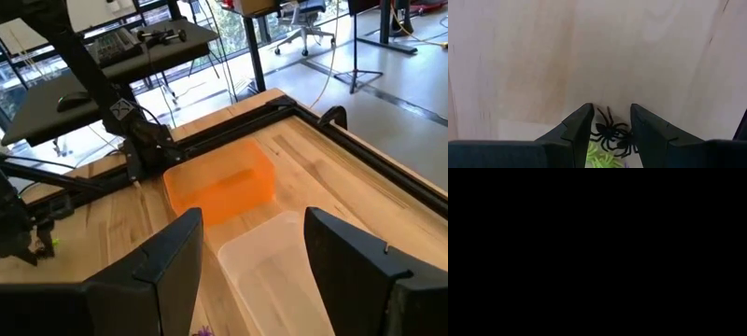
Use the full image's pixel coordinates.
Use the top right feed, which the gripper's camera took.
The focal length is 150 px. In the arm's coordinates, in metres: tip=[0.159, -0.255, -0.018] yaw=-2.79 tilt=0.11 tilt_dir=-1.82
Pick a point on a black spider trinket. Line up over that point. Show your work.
Black spider trinket: pixel (611, 133)
Spot straight below the gripper: (612, 111)
Gap right in the picture: about -0.001 m
Gap up in the picture: about -0.017 m
Picture right, in the arm's axes = (cos(yaw), sin(yaw)) = (cos(-2.79), sin(-2.79)) = (-0.939, -0.344)
Picture up, in the arm's axes = (-sin(yaw), cos(yaw)) = (0.344, -0.939)
Move = gap right * picture right + gap up * picture up = -0.001 * (-0.939, -0.344) + (-0.017) * (0.344, -0.939) = (-0.005, 0.016) m
Target = tip + move = (0.159, -0.255) + (-0.005, 0.016) = (0.154, -0.239) m
Distance to move = sqrt((-0.005)^2 + 0.016^2) = 0.017 m
Lined up to begin with (within 0.02 m)? 0.017 < 0.02, so yes
